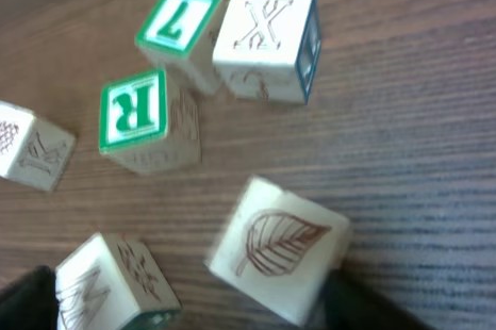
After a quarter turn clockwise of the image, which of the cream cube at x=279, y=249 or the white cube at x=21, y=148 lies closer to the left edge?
the cream cube
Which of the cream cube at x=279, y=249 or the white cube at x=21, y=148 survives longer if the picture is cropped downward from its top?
the cream cube
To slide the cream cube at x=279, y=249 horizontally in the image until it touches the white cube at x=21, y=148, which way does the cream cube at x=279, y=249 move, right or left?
left
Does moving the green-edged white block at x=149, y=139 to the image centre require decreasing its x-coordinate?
no
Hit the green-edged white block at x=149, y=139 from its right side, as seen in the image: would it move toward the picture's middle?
no
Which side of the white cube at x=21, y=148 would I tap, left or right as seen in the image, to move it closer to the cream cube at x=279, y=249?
left
